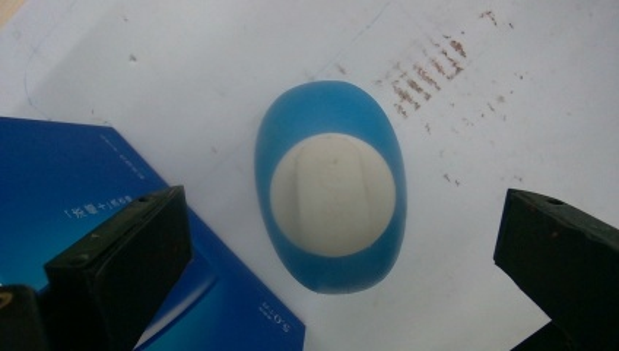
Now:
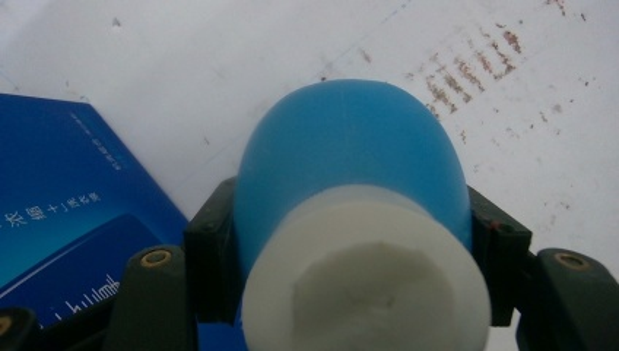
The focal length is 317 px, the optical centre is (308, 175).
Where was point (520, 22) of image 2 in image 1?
[462, 33]
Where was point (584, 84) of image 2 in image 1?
[519, 77]
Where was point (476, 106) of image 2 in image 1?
[435, 102]
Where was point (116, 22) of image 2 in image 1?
[132, 58]
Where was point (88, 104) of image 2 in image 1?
[111, 127]
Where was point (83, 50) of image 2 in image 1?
[105, 82]
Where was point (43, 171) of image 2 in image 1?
[89, 179]
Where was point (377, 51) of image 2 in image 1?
[350, 65]
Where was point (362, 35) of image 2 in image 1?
[337, 53]
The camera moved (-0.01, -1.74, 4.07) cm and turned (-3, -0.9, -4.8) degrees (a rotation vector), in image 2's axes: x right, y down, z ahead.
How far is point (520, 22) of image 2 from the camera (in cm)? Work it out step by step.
Same point in image 1: (462, 33)
Lens distortion: small
With the camera's turn undone = (462, 33) rotated by (3, 0.9, 4.8) degrees = (485, 26)
Disparity in x = 485 − 520 = -35 px
Pixels from centre = 485 − 308 = 177 px
Depth = (focal length × move right − pixels from centre × move ahead) ÷ disparity = (317 × (-0.01) − 177 × 4.07) ÷ (-35) = (-3.17 − 720.39) ÷ (-35) = -723.56 ÷ (-35) = 20.7 cm
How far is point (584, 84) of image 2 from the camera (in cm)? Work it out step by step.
Same point in image 1: (519, 77)
Lens distortion: small
With the camera's turn undone = (519, 77) rotated by (3, 0.9, 4.8) degrees = (538, 76)
Disparity in x = 538 − 584 = -46 px
Pixels from centre = 538 − 308 = 230 px
Depth = (focal length × move right − pixels from centre × move ahead) ÷ disparity = (317 × (-0.01) − 230 × 4.07) ÷ (-46) = (-3.17 − 936.1) ÷ (-46) = -939.27 ÷ (-46) = 20.4 cm
